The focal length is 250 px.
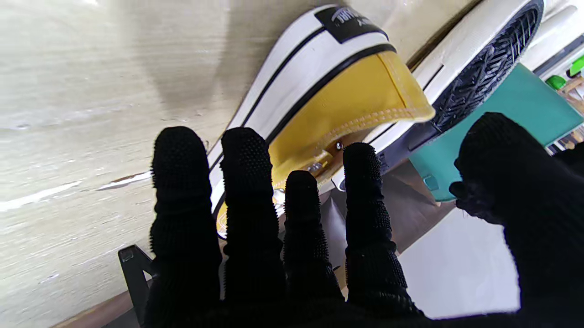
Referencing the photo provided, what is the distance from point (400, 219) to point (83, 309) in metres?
0.645

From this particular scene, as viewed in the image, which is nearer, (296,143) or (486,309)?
(296,143)

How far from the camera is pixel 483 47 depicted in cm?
18.5

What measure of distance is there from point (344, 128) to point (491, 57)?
0.170 metres

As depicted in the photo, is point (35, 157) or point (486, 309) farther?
point (486, 309)

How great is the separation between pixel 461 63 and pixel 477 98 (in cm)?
6.0

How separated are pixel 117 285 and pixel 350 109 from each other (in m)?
0.424

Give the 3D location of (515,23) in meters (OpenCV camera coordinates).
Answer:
(0.166, -0.106, 0.187)

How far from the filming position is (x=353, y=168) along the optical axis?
0.117 m

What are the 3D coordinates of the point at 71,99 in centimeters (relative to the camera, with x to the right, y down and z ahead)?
(-8.5, -2.3, 9.3)

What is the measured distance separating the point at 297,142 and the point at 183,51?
6.3cm

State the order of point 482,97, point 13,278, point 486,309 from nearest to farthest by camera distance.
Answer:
point 13,278
point 482,97
point 486,309

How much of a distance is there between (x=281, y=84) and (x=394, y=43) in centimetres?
11.2

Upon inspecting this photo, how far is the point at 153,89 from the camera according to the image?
0.109 metres

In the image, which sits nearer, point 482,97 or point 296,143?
point 296,143

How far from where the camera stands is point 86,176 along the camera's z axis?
13.3cm

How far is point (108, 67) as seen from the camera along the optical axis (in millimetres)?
90

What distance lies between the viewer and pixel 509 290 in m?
0.621

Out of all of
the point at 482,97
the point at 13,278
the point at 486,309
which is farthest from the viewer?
the point at 486,309

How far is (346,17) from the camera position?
11.6 cm

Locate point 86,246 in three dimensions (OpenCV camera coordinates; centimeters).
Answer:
(-17.5, 7.0, 20.4)

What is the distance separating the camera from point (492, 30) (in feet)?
0.599

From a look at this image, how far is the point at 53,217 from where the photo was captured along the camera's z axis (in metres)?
0.148
